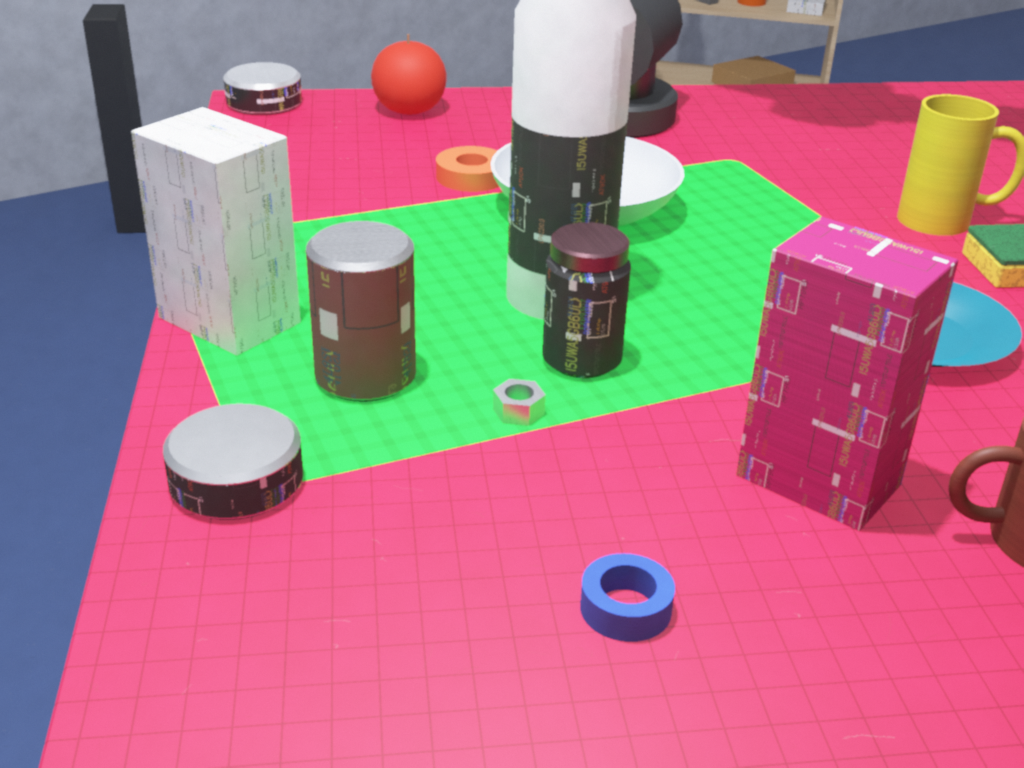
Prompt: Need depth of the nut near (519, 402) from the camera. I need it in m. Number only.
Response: 0.828

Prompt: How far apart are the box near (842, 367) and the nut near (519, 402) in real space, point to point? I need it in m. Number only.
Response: 0.226

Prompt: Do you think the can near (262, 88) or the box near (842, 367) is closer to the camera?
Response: box

